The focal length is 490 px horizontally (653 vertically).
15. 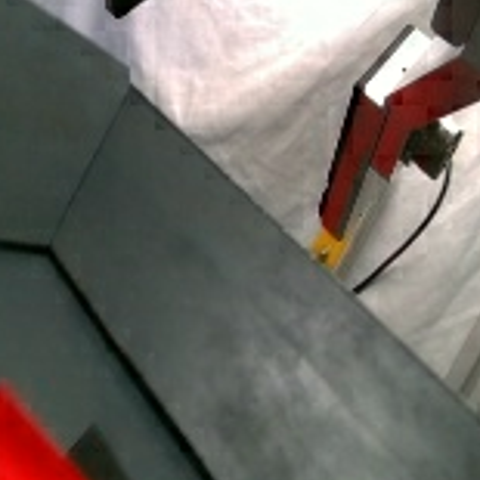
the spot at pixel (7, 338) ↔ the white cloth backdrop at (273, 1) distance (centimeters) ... 48.0
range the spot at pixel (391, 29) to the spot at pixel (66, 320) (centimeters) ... 44.7
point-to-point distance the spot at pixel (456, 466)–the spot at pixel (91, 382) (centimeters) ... 30.8
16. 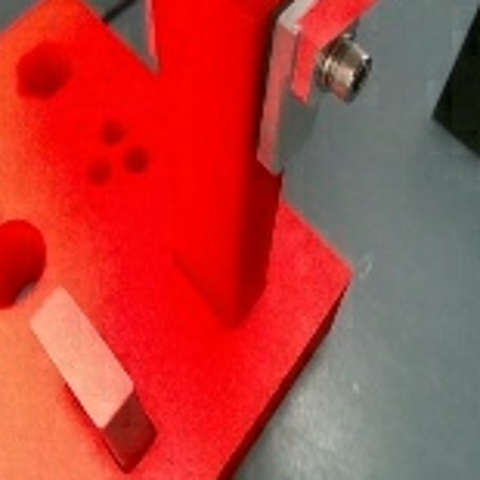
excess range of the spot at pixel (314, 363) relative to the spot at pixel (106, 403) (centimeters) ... 11.4
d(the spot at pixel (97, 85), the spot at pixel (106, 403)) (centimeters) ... 16.2
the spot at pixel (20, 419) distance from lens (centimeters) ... 20.5
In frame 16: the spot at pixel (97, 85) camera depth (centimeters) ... 27.4
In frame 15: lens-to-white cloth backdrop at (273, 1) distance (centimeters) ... 66.0
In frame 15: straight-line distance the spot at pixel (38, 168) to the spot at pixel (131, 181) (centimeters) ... 10.5
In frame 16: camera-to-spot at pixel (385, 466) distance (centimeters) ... 25.7
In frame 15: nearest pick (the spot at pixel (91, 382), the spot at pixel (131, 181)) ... spot at pixel (91, 382)
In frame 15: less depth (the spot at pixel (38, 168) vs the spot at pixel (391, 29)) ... spot at pixel (38, 168)
